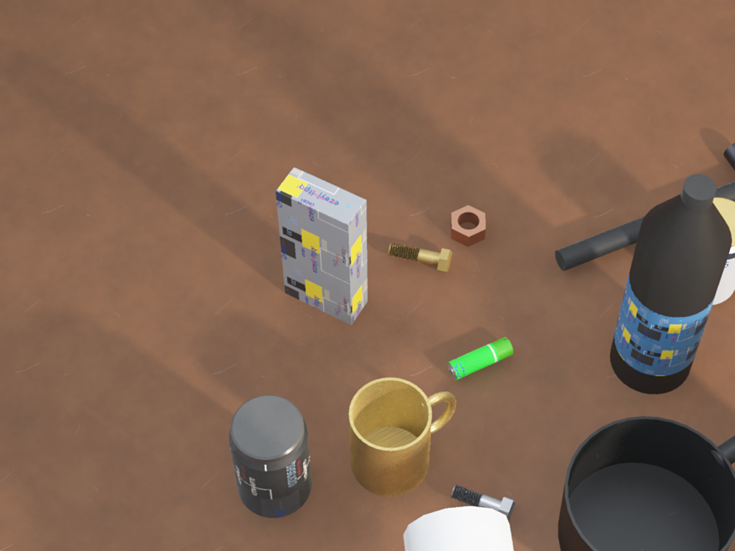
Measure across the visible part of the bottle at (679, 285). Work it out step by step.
Actual span ≈ 8.6 cm
Edge pixels: (630, 269), (714, 297)
Apparent span = √((714 - 630)² + (297 - 269)²) = 89 px
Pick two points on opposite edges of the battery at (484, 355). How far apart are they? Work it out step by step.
Actual span ≈ 7.3 cm
Edge pixels: (450, 371), (510, 344)
Apparent span = √((510 - 450)² + (371 - 344)²) = 66 px
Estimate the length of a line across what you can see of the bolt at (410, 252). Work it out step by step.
Actual span ≈ 7.2 cm
Edge pixels: (389, 248), (450, 261)
Apparent span = √((450 - 389)² + (261 - 248)²) = 62 px
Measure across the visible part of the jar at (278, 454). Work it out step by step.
Actual span ≈ 7.4 cm
Edge pixels: (233, 462), (309, 450)
Apparent span = √((309 - 233)² + (462 - 450)²) = 77 px
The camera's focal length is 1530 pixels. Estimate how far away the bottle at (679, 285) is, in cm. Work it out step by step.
Distance from the camera = focal length · actual span / apparent span = 1530 · 8.6 / 89 = 147.8 cm
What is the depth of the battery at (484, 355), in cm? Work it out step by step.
Distance from the camera = focal length · actual span / apparent span = 1530 · 7.3 / 66 = 169.2 cm
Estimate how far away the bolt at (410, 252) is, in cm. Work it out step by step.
Distance from the camera = focal length · actual span / apparent span = 1530 · 7.2 / 62 = 177.7 cm
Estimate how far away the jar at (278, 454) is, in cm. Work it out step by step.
Distance from the camera = focal length · actual span / apparent span = 1530 · 7.4 / 77 = 147.0 cm
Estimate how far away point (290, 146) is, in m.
1.835
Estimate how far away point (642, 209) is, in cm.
178.0
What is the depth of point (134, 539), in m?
1.555
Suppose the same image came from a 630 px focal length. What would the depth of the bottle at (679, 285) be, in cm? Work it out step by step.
Distance from the camera = focal length · actual span / apparent span = 630 · 8.6 / 89 = 60.9 cm
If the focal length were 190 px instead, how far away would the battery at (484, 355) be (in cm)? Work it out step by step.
Distance from the camera = focal length · actual span / apparent span = 190 · 7.3 / 66 = 21.0 cm
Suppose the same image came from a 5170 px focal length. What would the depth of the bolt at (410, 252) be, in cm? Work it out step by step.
Distance from the camera = focal length · actual span / apparent span = 5170 · 7.2 / 62 = 600.4 cm
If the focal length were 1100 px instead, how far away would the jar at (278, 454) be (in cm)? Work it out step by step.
Distance from the camera = focal length · actual span / apparent span = 1100 · 7.4 / 77 = 105.7 cm
